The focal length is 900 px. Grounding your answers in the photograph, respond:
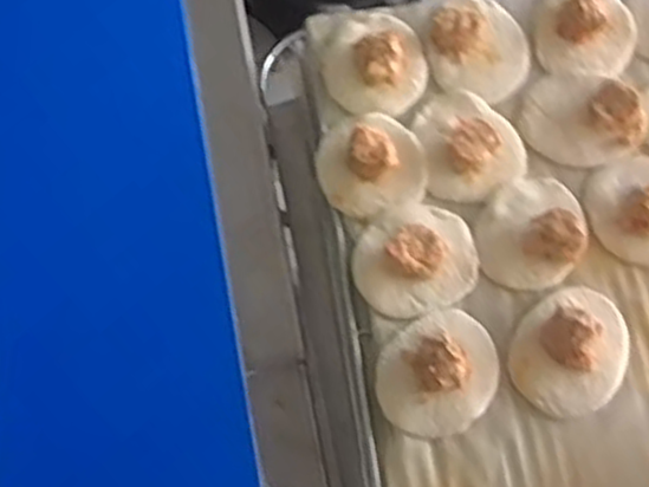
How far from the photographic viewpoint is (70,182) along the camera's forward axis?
3.082ft

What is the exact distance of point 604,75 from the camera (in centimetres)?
79.9

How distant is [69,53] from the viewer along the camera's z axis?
93.3cm

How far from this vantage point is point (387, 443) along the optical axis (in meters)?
0.681

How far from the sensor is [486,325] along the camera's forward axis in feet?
2.334

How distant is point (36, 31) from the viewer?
36.01 inches

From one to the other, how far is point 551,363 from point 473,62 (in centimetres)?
27.3

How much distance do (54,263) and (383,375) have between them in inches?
15.43

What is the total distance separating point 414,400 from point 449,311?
7.6 cm

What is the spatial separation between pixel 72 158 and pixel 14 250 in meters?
0.115

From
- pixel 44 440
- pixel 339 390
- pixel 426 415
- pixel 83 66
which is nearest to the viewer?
pixel 426 415

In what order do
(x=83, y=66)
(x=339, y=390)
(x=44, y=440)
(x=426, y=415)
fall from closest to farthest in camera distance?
(x=426, y=415), (x=339, y=390), (x=44, y=440), (x=83, y=66)

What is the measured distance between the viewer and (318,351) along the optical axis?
770 mm

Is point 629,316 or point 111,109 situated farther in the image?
point 111,109

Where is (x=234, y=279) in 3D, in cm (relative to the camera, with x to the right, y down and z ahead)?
(-7.6, 3.0, 76.3)

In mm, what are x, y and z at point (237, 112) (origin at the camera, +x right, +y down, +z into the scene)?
(-80, -120, 828)

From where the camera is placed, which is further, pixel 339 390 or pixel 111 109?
pixel 111 109

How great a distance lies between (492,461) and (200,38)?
457 millimetres

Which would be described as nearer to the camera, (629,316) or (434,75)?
(629,316)

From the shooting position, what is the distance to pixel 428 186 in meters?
0.763

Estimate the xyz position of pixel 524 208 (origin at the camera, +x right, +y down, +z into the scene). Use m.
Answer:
(0.166, -0.029, 0.742)

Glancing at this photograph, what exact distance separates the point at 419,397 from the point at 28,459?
1.219ft

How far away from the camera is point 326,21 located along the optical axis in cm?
82.2
